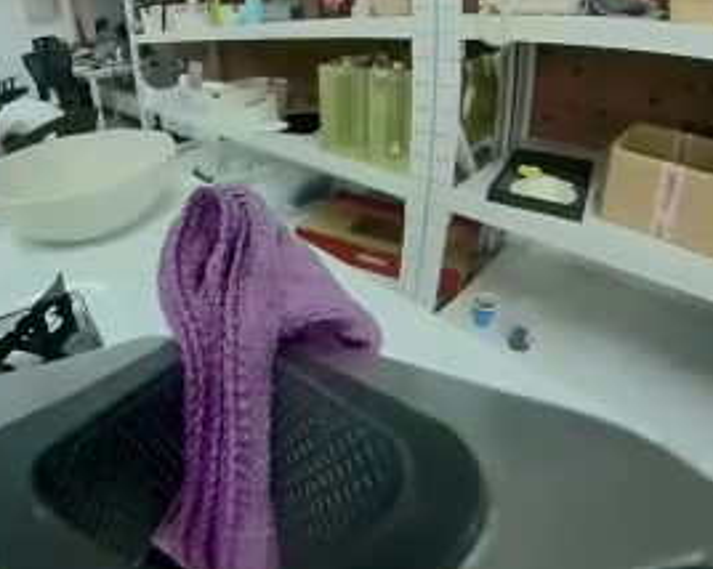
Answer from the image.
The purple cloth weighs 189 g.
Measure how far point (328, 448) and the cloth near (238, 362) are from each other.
about 0.027 m
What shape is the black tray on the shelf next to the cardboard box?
Rectangular with a shallow rim
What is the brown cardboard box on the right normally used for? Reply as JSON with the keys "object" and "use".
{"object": "cardboard box", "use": "storing or shipping items"}
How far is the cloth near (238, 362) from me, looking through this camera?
about 0.095 m
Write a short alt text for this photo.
A purple cloth hangs in front of a white table, with white metal storage shelves behind it.
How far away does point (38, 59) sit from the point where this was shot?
about 2.334 m
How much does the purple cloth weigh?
The purple cloth weighs 189 g.
